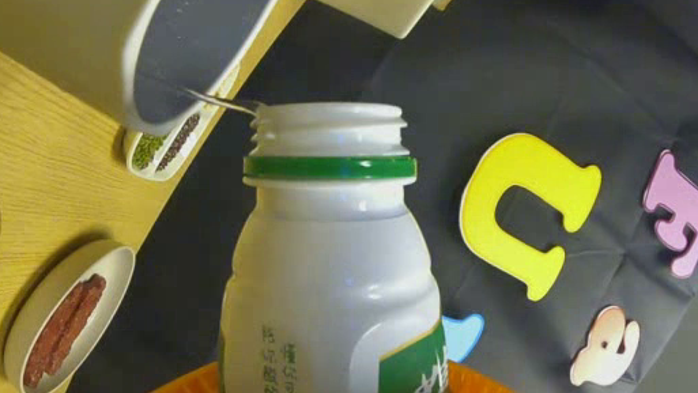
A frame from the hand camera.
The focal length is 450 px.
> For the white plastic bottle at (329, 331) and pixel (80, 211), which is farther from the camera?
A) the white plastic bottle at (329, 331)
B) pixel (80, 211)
B
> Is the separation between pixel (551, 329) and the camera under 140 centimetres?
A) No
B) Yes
B
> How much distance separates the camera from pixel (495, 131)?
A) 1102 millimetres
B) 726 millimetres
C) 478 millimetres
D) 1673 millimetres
B
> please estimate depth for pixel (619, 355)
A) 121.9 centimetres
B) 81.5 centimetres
B
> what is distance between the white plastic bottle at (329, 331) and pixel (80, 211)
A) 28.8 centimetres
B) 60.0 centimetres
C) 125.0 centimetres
A
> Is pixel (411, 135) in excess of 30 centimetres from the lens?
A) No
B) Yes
B
